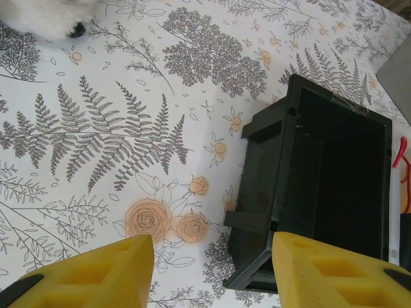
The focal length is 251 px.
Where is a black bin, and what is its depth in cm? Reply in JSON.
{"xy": [261, 179], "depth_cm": 21.0}
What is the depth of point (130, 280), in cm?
7.1
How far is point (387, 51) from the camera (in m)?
0.388
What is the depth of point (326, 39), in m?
0.342
